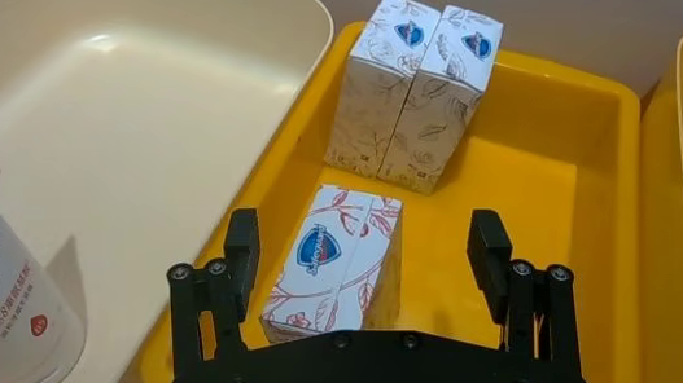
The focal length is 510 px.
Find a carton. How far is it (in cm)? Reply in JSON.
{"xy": [449, 88], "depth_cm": 25.4}
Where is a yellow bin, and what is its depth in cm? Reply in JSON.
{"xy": [546, 157], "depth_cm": 34.2}
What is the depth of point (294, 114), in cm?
27.5
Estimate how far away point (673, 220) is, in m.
0.195
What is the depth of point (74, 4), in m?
0.403
